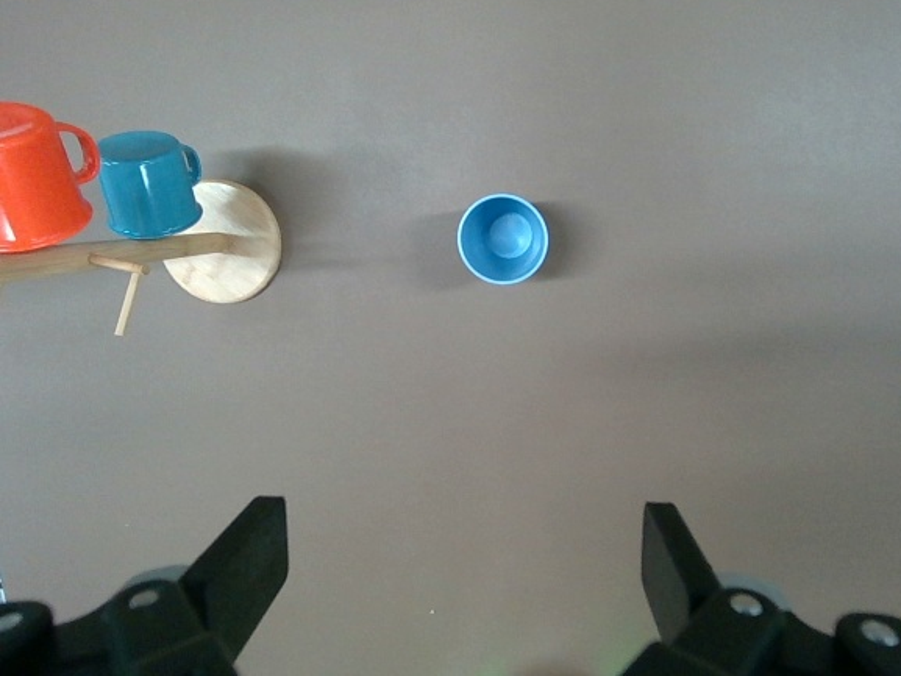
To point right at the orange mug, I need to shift 28 centimeters to the left and 12 centimeters up.
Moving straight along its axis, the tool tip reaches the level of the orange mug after 22 centimeters.
